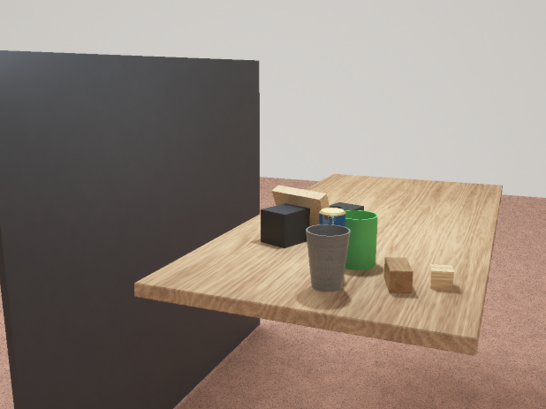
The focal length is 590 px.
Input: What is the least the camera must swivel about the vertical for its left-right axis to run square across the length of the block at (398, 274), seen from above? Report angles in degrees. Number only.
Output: 4
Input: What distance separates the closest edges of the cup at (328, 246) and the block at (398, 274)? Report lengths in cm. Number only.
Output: 8.1
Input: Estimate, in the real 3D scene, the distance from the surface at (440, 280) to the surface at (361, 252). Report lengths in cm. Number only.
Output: 17.4
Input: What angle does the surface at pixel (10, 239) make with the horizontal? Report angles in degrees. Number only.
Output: 90
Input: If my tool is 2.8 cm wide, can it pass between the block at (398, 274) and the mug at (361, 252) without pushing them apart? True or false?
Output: True.
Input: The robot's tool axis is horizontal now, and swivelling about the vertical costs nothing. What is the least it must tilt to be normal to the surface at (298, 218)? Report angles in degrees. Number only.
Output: 0
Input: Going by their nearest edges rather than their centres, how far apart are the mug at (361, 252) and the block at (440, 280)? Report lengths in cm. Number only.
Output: 12.8
